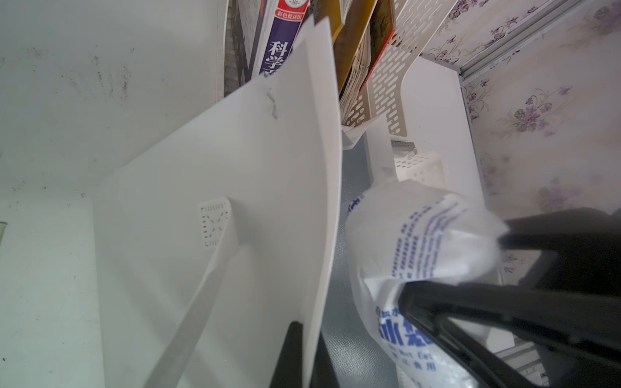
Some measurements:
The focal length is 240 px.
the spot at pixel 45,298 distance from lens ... 26 cm
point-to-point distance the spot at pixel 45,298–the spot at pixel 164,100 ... 27 cm
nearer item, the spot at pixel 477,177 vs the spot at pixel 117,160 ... The spot at pixel 117,160
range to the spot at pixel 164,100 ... 36 cm
